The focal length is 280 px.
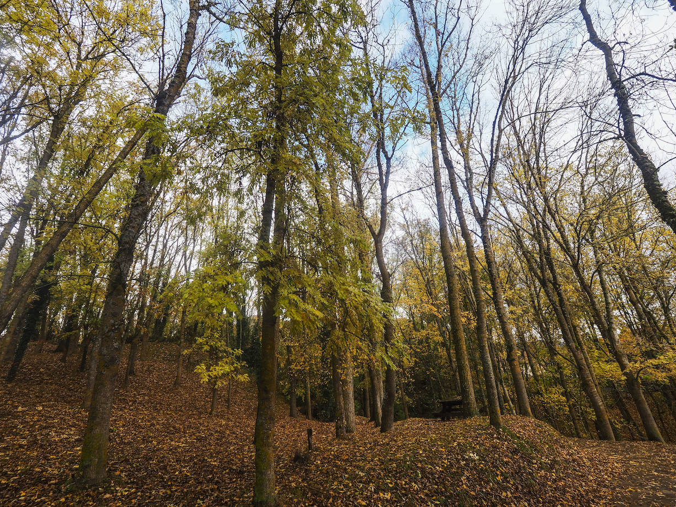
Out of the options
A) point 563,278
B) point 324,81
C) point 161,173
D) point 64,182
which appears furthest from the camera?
point 563,278

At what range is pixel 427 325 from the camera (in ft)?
69.0

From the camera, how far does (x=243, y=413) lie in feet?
48.7

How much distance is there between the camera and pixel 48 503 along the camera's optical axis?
3.98 meters

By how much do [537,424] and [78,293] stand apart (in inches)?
705

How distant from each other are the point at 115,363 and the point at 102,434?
4.00 feet

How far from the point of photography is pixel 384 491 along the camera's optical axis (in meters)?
5.01

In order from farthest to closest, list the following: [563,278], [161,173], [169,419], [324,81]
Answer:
[563,278], [169,419], [324,81], [161,173]

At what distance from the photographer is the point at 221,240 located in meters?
4.86

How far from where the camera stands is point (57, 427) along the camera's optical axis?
7.20 metres

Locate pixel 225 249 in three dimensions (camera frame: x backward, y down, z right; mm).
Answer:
(-4823, -67, -2017)

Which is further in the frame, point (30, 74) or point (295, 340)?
point (295, 340)

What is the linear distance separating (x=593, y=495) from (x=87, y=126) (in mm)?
13917

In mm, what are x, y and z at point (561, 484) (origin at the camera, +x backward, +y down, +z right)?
(-6207, 4972, 4794)

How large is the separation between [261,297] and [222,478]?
378 centimetres

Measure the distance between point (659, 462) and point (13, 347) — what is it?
24290mm

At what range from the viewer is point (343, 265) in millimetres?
5651

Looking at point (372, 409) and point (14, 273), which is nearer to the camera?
point (14, 273)

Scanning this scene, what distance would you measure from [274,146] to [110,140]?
7298 millimetres

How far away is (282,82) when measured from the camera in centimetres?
452

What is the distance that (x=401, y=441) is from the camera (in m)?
7.21

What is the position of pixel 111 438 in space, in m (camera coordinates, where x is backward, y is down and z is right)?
(-7.20, 4.99, -6.15)

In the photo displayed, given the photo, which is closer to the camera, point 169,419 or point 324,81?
point 324,81
